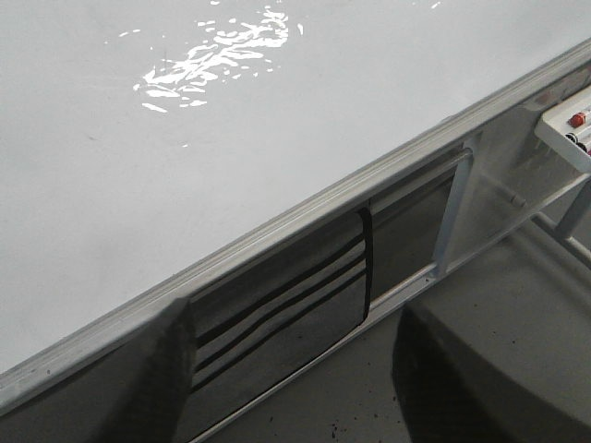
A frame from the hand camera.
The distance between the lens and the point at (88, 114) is 0.27 meters.
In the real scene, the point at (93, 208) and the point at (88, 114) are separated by 0.06 meters, point to point.
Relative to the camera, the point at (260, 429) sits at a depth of 1.02 meters.
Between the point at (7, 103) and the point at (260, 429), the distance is 0.95 meters.
